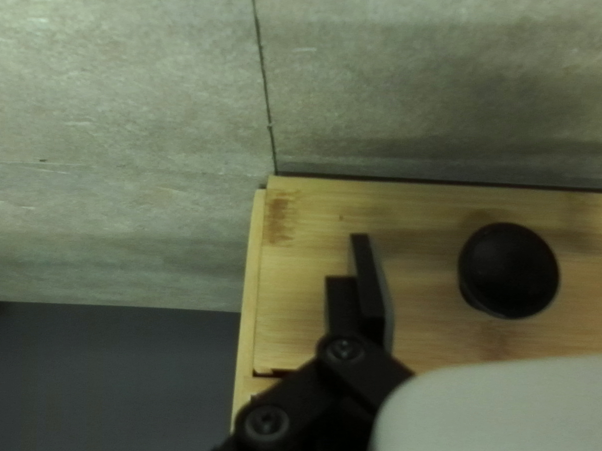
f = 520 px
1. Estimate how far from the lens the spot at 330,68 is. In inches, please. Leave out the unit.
5.8
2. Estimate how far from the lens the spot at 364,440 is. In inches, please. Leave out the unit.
4.1
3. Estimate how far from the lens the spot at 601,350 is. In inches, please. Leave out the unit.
7.0
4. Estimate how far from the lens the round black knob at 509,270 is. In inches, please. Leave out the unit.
6.9
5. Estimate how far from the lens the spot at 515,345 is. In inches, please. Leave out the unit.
7.0
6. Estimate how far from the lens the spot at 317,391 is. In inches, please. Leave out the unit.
4.0
